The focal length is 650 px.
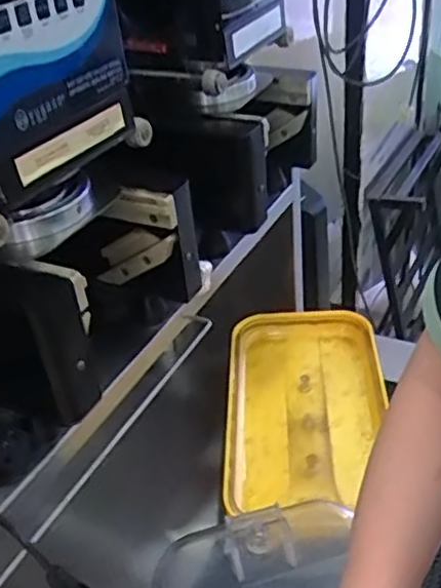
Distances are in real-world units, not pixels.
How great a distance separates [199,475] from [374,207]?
0.939m

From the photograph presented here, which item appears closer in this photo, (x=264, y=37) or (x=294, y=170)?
(x=264, y=37)

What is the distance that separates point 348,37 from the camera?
137.5 cm

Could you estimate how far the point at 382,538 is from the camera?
15.40 inches

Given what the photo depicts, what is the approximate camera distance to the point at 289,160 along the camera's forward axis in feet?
3.280

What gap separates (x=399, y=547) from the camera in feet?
1.276

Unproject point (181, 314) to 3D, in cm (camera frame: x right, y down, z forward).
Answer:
(-4.9, 2.7, 83.0)

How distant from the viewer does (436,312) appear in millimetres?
385

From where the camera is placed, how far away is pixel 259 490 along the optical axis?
90.1 cm

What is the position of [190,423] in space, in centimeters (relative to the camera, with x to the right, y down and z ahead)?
(-5.1, 22.2, 111.2)

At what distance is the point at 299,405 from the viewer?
1036 mm

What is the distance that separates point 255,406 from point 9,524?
20.90 inches

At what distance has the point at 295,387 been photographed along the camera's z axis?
1077 millimetres

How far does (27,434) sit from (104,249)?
209mm

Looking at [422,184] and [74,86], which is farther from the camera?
[422,184]

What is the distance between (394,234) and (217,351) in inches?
27.88

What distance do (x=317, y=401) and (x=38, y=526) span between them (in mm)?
552

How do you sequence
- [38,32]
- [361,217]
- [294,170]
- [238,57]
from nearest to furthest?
[38,32] < [238,57] < [294,170] < [361,217]

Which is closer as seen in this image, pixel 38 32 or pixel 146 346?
pixel 38 32

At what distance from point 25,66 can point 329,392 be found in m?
0.706

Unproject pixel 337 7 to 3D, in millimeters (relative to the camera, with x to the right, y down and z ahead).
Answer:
(252, -610, 1409)

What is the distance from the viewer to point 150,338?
0.767 metres

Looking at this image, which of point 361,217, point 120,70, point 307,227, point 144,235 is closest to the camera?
point 120,70
